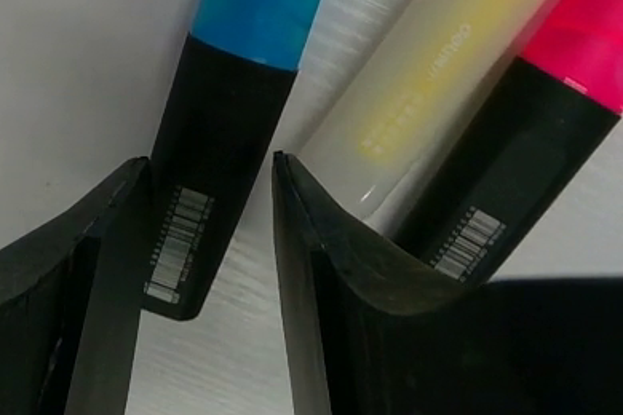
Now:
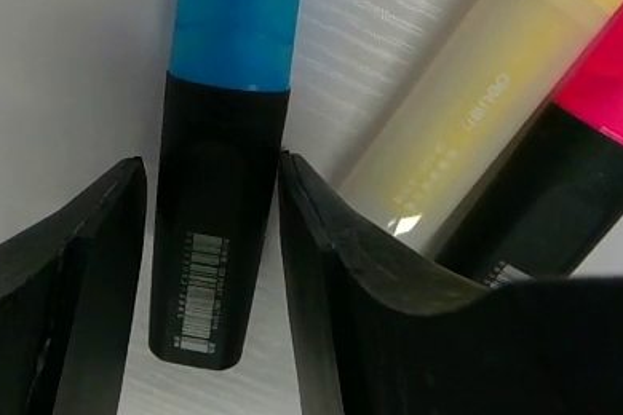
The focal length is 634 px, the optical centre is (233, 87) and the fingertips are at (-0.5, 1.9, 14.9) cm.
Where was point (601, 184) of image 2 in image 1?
[563, 130]
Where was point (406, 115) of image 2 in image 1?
[375, 66]
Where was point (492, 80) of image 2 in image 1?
[456, 30]
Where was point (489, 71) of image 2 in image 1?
[453, 21]
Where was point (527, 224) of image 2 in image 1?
[497, 170]
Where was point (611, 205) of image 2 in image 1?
[574, 151]
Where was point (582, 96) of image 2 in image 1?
[545, 49]
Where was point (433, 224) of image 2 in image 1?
[402, 168]
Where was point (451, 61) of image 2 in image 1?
[418, 15]
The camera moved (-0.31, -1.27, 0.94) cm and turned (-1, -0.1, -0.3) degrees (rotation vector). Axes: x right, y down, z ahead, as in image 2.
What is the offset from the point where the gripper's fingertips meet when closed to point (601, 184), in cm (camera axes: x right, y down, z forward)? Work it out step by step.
In image 1: (563, 130)
Lens distortion: small
With the camera's turn undone = (563, 130) rotated by (1, 0.1, 0.3) degrees = (564, 121)
Shift in y = 121 - 184 = -63 px
Pixels from centre = 121 - 87 = 34 px
Depth = (focal length × move down - pixels from centre × move ahead) / shift = (634 × (-1.27) - 34 × 0.94) / (-63) = (-805.18 - 31.96) / (-63) = -837.14 / (-63) = 13.3 cm
Right of the camera = (x - centre x) × depth / focal length = (601 - 233) × 13.3 / 634 = 7.7 cm
Down from the camera = (y - centre y) × depth / focal length = (184 - 87) × 13.3 / 634 = 2.0 cm
Offset = (right, down, depth) - fingertips = (7.7, 2.0, 13.3) - (-0.5, 1.9, 14.9) = (8.2, 0.1, -1.6) cm
Between the fingers? no
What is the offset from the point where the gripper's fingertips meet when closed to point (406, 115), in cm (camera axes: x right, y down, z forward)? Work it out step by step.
In image 1: (375, 66)
Lens distortion: small
With the camera's turn undone = (375, 66) rotated by (1, 0.1, 0.3) degrees = (376, 56)
Shift in y = 56 - 115 = -59 px
Pixels from centre = 56 - 87 = -31 px
Depth = (focal length × move down - pixels from centre × move ahead) / shift = (634 × (-1.27) - (-31) × 0.94) / (-59) = (-805.18 - (-29.14)) / (-59) = -776.04 / (-59) = 13.2 cm
Right of the camera = (x - centre x) × depth / focal length = (406 - 233) × 13.2 / 634 = 3.6 cm
Down from the camera = (y - centre y) × depth / focal length = (115 - 87) × 13.2 / 634 = 0.6 cm
Offset = (right, down, depth) - fingertips = (3.6, 0.6, 13.2) - (-0.5, 1.9, 14.9) = (4.1, -1.3, -1.7) cm
Between the fingers? no
